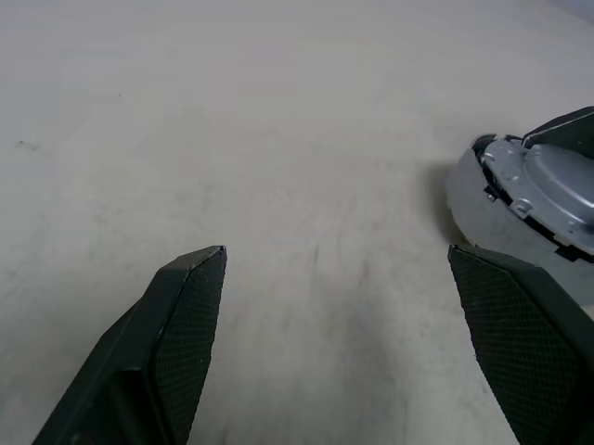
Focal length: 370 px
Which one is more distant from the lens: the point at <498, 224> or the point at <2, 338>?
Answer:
Farther: the point at <498, 224>
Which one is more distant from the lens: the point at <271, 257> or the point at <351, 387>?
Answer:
Farther: the point at <271, 257>
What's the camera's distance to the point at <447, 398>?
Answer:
It's 4.8 inches away.
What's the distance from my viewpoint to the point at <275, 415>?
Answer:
I'd say 4.3 inches.
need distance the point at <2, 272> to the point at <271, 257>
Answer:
They're about 3.6 inches apart.
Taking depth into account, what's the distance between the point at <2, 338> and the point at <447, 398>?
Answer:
Roughly 5.6 inches in a straight line.
